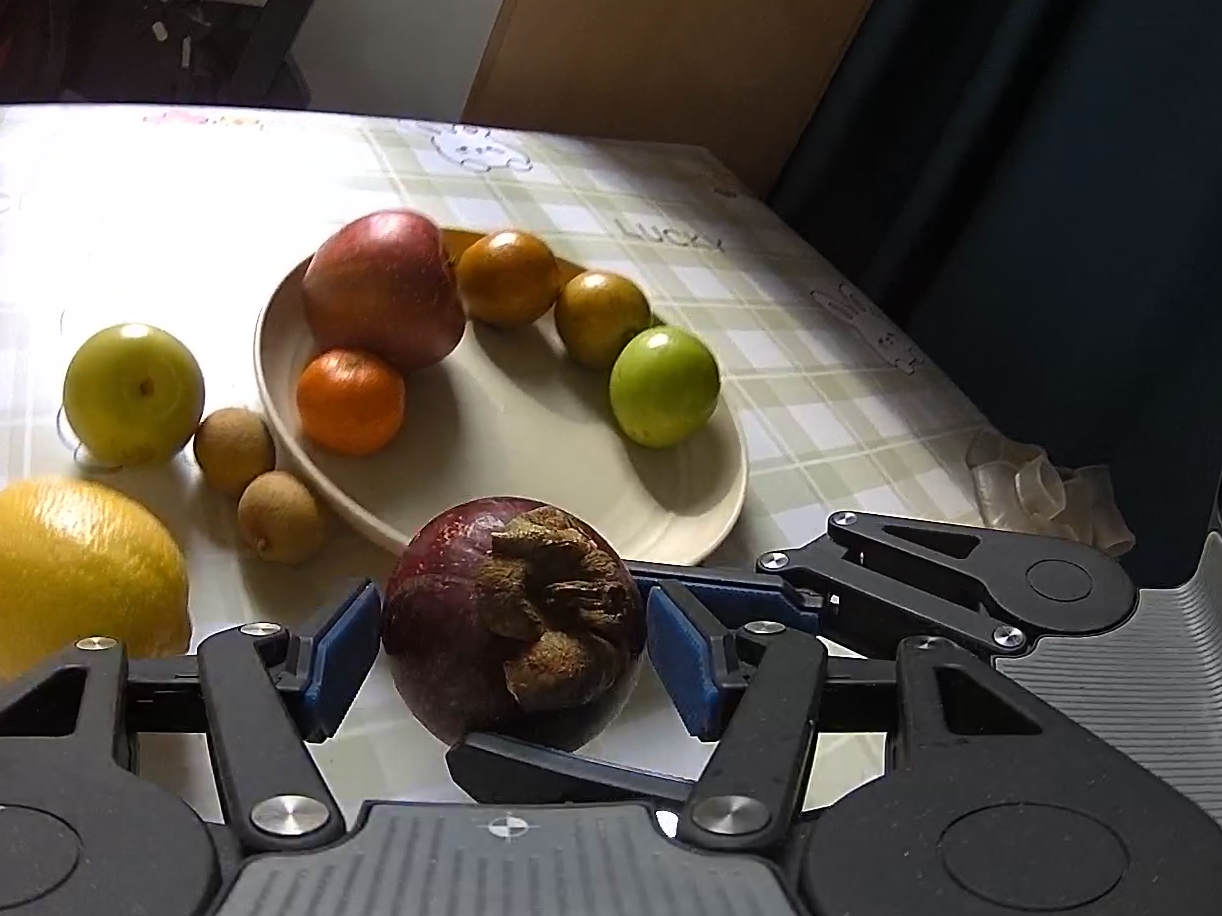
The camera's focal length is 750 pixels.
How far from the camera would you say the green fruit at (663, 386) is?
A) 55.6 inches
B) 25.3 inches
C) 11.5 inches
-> C) 11.5 inches
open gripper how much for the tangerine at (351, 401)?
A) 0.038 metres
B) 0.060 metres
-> A) 0.038 metres
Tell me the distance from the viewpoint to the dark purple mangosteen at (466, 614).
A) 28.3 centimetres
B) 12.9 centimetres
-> B) 12.9 centimetres
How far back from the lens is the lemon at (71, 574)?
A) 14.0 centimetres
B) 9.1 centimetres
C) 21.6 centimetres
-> A) 14.0 centimetres
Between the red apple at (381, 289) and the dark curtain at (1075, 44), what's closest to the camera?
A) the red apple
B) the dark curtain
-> A) the red apple
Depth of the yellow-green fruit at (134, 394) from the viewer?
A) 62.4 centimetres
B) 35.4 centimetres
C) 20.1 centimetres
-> C) 20.1 centimetres
